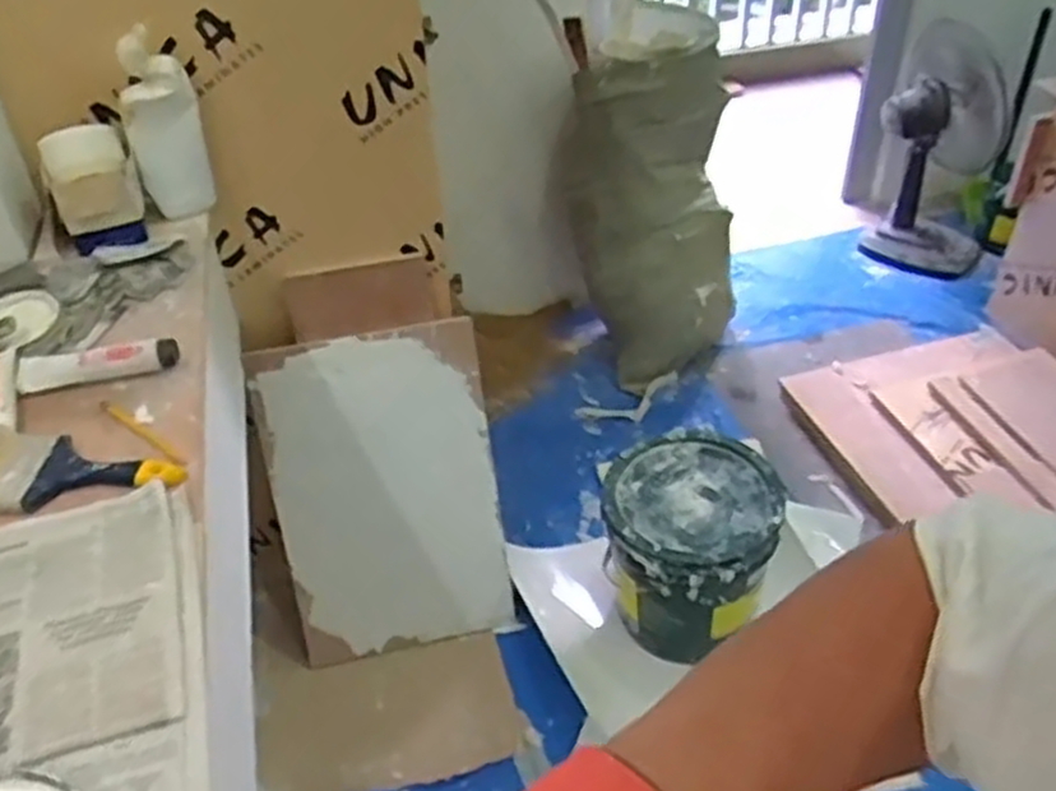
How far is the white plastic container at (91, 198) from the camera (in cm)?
126.6
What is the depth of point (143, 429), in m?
0.982
